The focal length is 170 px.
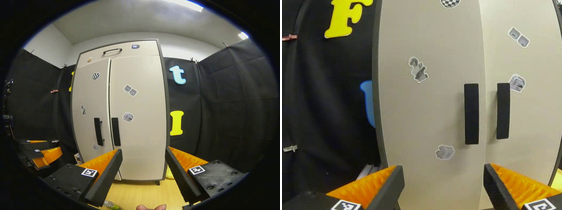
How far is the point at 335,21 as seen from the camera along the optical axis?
81.3 centimetres

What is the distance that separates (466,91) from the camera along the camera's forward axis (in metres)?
0.35

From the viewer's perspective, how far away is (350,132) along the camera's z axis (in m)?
0.92

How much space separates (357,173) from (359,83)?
0.64 m

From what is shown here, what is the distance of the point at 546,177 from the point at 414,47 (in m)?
0.59

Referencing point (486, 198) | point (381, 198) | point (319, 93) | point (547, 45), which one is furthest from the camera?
point (319, 93)

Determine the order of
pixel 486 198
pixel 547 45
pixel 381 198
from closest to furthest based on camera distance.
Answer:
pixel 381 198 < pixel 547 45 < pixel 486 198

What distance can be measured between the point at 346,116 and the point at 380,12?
0.70 metres

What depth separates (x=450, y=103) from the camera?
395mm

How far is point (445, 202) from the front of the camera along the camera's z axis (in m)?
0.45

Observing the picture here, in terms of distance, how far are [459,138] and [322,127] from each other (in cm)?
84.2

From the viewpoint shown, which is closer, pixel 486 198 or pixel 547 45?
pixel 547 45

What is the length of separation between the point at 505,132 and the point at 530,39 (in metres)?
0.28

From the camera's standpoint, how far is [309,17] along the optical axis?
2.542ft

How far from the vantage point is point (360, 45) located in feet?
2.80

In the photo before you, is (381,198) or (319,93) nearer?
(381,198)

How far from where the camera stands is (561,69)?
34.1 centimetres

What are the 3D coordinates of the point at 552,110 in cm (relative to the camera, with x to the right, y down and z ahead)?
(34.8, 2.8, 36.5)

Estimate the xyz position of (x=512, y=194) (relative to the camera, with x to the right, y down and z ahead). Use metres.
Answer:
(0.058, 0.072, 0.090)

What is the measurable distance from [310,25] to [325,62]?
1.021 ft

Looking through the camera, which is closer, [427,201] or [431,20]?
[431,20]

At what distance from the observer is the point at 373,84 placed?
410 millimetres

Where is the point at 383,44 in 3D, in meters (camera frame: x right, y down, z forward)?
(-0.098, -0.165, 0.391)
